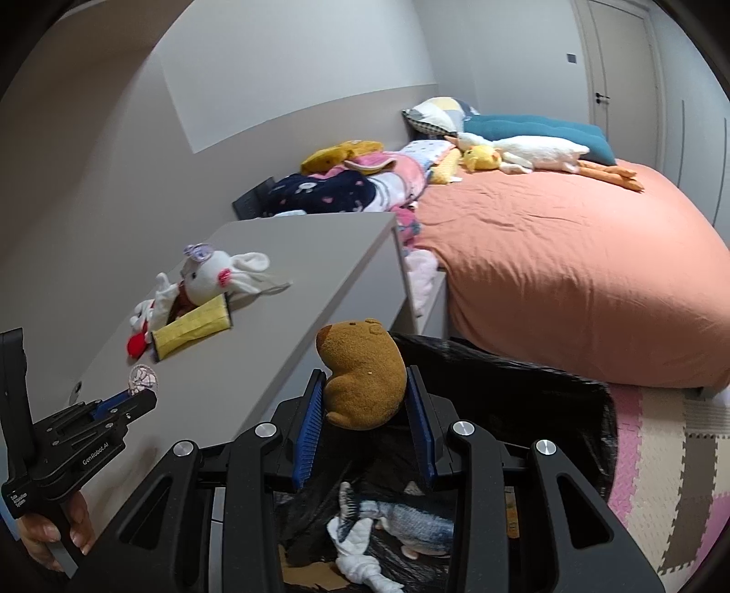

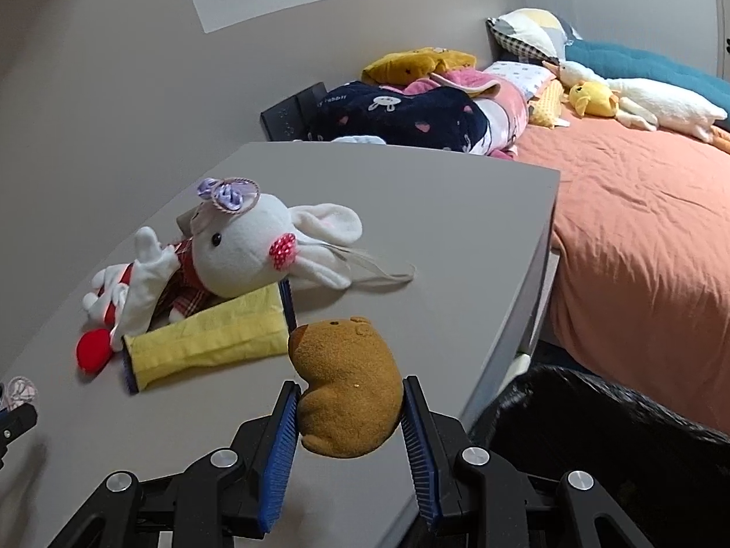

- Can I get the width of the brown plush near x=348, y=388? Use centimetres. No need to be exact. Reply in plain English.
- About 3 cm.
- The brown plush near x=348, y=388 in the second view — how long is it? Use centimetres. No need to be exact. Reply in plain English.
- around 4 cm
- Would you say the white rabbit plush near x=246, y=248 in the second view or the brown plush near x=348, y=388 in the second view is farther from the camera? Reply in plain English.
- I think the white rabbit plush.
